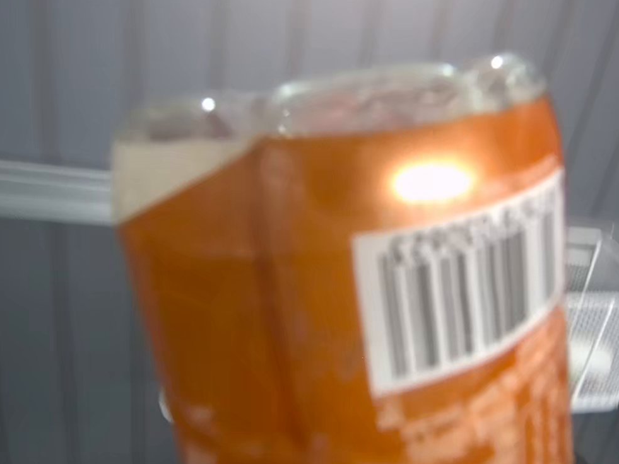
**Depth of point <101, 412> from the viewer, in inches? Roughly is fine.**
18 in

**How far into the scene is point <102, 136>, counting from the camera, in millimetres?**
356 mm

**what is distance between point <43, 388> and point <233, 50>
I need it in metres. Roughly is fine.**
0.33 m

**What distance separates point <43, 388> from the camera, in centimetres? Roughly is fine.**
44 cm

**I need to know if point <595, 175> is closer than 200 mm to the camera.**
no

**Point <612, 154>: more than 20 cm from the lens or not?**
yes

